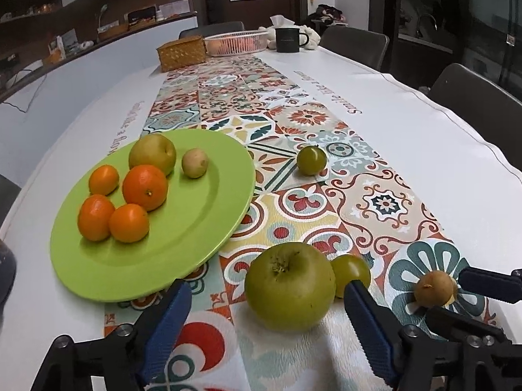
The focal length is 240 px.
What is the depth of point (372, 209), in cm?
19.4
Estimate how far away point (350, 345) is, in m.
0.125
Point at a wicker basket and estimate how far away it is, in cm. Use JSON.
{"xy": [182, 54], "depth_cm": 62.6}
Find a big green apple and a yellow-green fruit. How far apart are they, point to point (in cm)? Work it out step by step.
Big green apple: pixel (289, 286), depth ≈ 10.9 cm
Yellow-green fruit: pixel (153, 153), depth ≈ 20.0 cm
Gap in the image plane ≈ 14.9 cm
Depth gap = 20.0 - 10.9 = 9.1 cm
Distance = √(gap in the image plane² + depth gap²) = √(14.9² + 9.1²) = 17.5 cm
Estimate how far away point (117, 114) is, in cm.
42.4
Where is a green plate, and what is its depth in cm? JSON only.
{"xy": [192, 235], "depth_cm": 17.0}
